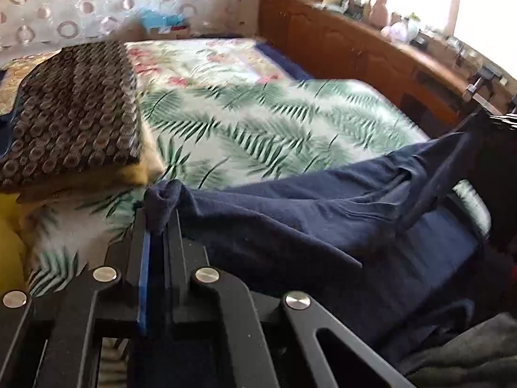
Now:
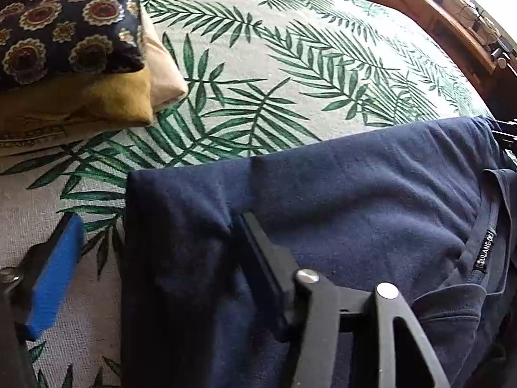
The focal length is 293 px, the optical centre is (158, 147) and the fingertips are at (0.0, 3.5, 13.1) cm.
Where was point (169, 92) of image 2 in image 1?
[155, 172]
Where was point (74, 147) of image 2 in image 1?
[111, 197]
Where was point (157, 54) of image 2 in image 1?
[151, 152]
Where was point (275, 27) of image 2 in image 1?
[228, 125]
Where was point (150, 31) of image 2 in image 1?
[149, 139]
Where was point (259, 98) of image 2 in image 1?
[205, 173]
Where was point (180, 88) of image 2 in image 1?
[161, 170]
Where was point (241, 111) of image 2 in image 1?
[194, 180]
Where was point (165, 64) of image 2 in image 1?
[154, 158]
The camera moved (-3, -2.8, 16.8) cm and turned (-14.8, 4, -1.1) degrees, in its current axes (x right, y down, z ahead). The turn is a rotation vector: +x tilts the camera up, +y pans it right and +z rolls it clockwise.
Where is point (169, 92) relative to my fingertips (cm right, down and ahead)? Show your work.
Same point in image 1: (155, 172)
Lens distortion: small
Without the rotation = (155, 172) rotated by (14.8, -4, 1.1) degrees = (134, 95)
Disparity in x = 134 - 169 = -35 px
Pixels from centre = 134 - 158 = -24 px
Depth = (focal length * move right - pixels from centre * move ahead) / disparity = (293 * (-3) - (-24) * 16.8) / (-35) = (-879 - (-403.2)) / (-35) = -475.8 / (-35) = 13.6 cm
Right of the camera = (x - centre x) * depth / focal length = (169 - 158) * 13.6 / 293 = 0.5 cm
Down from the camera = (y - centre y) * depth / focal length = (92 - 147) * 13.6 / 293 = -2.6 cm
From the fingertips = (right, down, depth) - fingertips = (0.5, -2.6, 13.6) - (0.0, 3.5, 13.1) = (0.5, -6.1, 0.5) cm
Is that point where the fingertips would close? no
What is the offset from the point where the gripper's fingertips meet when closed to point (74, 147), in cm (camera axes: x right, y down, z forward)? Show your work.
Same point in image 1: (111, 197)
Lens distortion: small
Without the rotation = (111, 197) rotated by (14.8, -4, 1.1) degrees = (90, 120)
Disparity in y = 120 - 147 = -27 px
Pixels from centre = 120 - 147 = -27 px
Depth = (focal length * move down - pixels from centre * move ahead) / disparity = (293 * (-2.8) - (-27) * 16.8) / (-27) = (-820.4 - (-453.6)) / (-27) = -366.8 / (-27) = 13.6 cm
Right of the camera = (x - centre x) * depth / focal length = (74 - 158) * 13.6 / 293 = -3.9 cm
Down from the camera = (y - centre y) * depth / focal length = (147 - 147) * 13.6 / 293 = 0.0 cm
From the fingertips = (right, down, depth) - fingertips = (-3.9, 0.0, 13.6) - (0.0, 3.5, 13.1) = (-3.9, -3.5, 0.5) cm
Is that point where the fingertips would close? no
